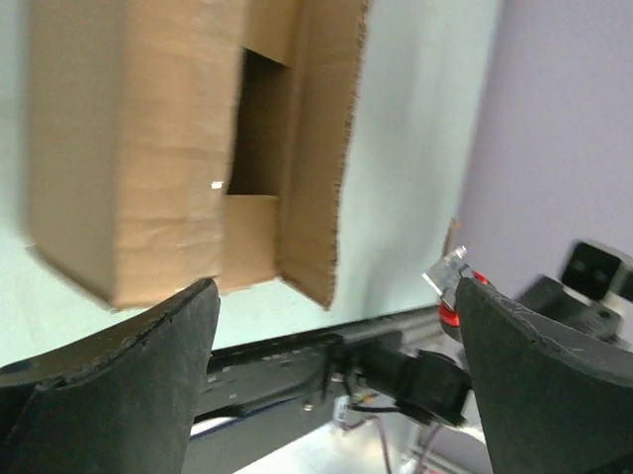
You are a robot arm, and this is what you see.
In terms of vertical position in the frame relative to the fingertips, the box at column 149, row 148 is further up.
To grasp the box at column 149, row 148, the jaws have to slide left.
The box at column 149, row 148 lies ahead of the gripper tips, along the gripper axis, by 2.1 in.
